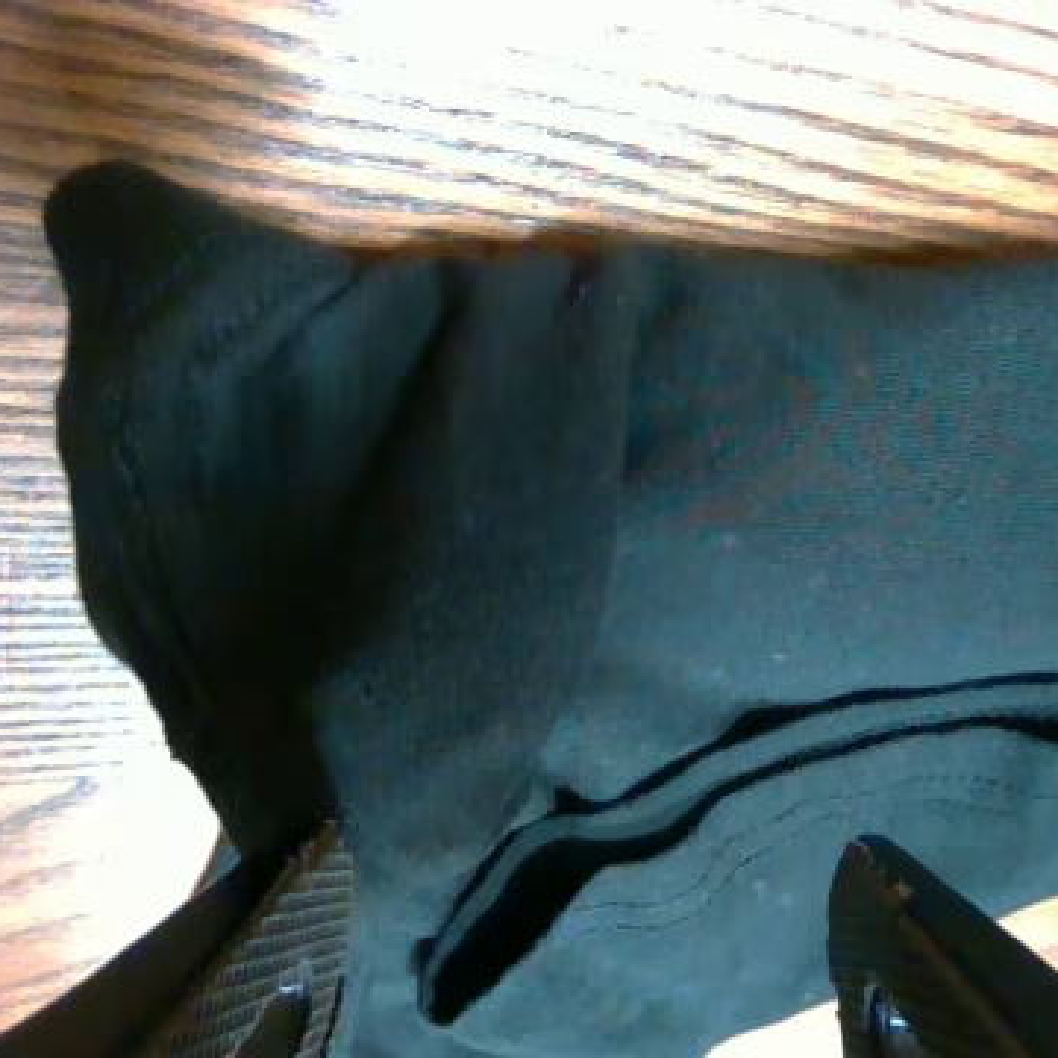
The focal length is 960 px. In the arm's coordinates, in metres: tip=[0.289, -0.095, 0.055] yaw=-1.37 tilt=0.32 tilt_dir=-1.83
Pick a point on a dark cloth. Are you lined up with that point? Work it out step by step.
Dark cloth: pixel (668, 562)
Where the gripper would land: (514, 645)
Offset right in the image ≈ 0.025 m
Offset up in the image ≈ 0.001 m
Image right, in the arm's axes = (cos(yaw), sin(yaw)) = (cos(-1.37), sin(-1.37)) = (0.199, -0.980)
Image up, in the arm's axes = (-sin(yaw), cos(yaw)) = (0.980, 0.199)
Move = offset right × image right + offset up × image up = 0.025 × (0.199, -0.980) + 0.001 × (0.980, 0.199) = (0.006, -0.024) m
New position = tip + move = (0.289, -0.095) + (0.006, -0.024) = (0.295, -0.119) m
Length of the move = √(0.006² + (-0.024)²) = 0.025 m
Lined up (within 0.02 m)? 0.025 ≥ 0.02, so no
